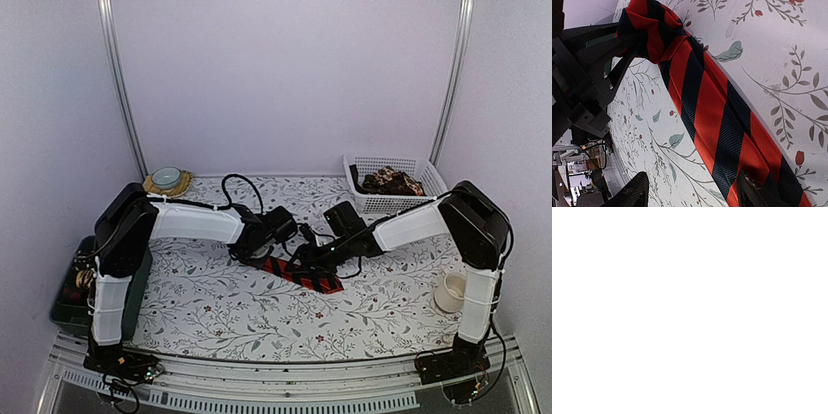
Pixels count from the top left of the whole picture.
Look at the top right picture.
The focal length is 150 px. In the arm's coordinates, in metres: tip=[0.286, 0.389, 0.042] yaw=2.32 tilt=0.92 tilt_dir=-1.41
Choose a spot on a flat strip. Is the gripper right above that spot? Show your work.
Flat strip: pixel (716, 108)
Going straight down, the gripper lands at: (714, 167)
Gap right in the picture ~ 0.002 m
Gap up in the picture ~ 0.048 m
Picture right, in the arm's axes = (cos(yaw), sin(yaw)) = (cos(2.32), sin(2.32)) = (-0.681, 0.732)
Picture up, in the arm's axes = (-sin(yaw), cos(yaw)) = (-0.732, -0.681)
Move = gap right * picture right + gap up * picture up = 0.002 * (-0.681, 0.732) + 0.048 * (-0.732, -0.681) = (-0.036, -0.031) m
Target = tip + move = (0.286, 0.389) + (-0.036, -0.031) = (0.250, 0.358) m
Length of the move = sqrt((-0.036)**2 + (-0.031)**2) = 0.048 m
Lined up (within 0.02 m)? 0.048 >= 0.02, so no
